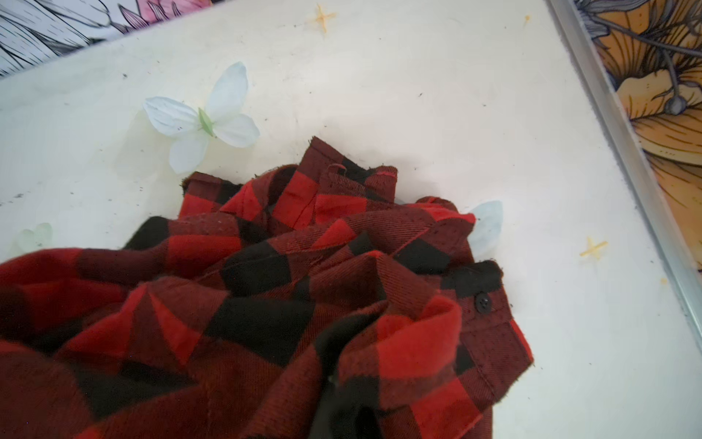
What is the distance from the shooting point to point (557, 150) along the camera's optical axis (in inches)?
8.24

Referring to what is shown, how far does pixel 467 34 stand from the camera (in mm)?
228

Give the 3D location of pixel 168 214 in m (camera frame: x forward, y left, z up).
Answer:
(0.223, 0.159, 0.015)

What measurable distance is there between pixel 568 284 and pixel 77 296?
0.324m

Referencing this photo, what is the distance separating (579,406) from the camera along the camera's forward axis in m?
0.184

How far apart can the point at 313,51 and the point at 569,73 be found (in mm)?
232

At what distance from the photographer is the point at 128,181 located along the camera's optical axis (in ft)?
0.756

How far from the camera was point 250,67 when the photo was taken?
0.238 m

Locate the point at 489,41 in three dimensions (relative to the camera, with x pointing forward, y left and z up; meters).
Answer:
(0.226, -0.133, 0.163)

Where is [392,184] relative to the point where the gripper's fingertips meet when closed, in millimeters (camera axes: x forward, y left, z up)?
(86, -36, 82)

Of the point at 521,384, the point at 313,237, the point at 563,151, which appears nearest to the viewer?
the point at 313,237

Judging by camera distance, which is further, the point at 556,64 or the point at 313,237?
the point at 556,64

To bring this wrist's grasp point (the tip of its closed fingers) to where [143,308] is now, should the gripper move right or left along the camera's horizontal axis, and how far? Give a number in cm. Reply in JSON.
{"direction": "left", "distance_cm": 8.8}

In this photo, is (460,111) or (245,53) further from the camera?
(245,53)

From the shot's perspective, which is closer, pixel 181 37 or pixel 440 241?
pixel 440 241

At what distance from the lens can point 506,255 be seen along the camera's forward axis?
20.1 cm

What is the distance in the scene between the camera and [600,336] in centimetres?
18.9

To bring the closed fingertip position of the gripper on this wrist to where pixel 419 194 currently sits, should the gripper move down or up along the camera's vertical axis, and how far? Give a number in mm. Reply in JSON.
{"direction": "up", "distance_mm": 80}

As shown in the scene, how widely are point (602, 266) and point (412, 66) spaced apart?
8.78 inches

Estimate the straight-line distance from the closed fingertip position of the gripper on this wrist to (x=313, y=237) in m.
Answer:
0.073

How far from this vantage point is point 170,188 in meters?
0.227

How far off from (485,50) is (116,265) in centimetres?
32.0

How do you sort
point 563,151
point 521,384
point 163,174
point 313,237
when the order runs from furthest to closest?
point 163,174 → point 563,151 → point 521,384 → point 313,237

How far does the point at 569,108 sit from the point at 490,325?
0.195m

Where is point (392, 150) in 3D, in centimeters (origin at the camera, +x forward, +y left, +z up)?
(21.8, -4.3, 6.7)

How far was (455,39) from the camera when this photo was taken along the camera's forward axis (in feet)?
0.750

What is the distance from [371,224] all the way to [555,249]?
0.540 feet
